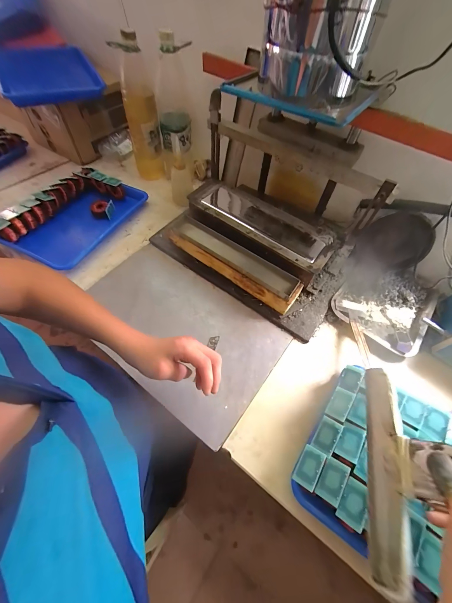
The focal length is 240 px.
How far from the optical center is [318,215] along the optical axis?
623 mm

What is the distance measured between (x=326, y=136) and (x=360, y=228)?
20.0 cm

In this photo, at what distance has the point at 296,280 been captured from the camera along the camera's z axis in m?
0.50

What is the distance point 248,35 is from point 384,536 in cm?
97.1

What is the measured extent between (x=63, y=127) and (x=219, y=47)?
49.7cm

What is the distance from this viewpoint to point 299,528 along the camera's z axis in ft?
2.81

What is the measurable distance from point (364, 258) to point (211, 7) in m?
0.64

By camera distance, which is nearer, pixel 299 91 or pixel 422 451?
pixel 422 451

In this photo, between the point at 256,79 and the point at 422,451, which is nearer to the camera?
the point at 422,451

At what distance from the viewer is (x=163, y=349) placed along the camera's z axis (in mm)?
321

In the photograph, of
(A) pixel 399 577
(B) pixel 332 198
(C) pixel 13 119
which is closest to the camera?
(A) pixel 399 577

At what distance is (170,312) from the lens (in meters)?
0.52

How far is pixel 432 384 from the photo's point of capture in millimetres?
475

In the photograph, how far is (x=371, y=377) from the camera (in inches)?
14.18

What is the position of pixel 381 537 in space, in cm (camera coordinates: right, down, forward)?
(17.0, 25.7, 26.5)

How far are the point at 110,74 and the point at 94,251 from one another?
1.882 feet

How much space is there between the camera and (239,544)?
882 mm

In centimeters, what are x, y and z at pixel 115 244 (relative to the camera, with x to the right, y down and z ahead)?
(-28.7, -14.7, 63.4)

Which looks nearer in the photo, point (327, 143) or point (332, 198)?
point (327, 143)

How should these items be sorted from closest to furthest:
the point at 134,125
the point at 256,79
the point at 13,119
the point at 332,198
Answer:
the point at 256,79 → the point at 332,198 → the point at 134,125 → the point at 13,119

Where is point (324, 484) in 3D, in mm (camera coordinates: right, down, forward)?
(132, 244, 325)

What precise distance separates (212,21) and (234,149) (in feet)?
0.81

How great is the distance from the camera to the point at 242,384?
444 mm
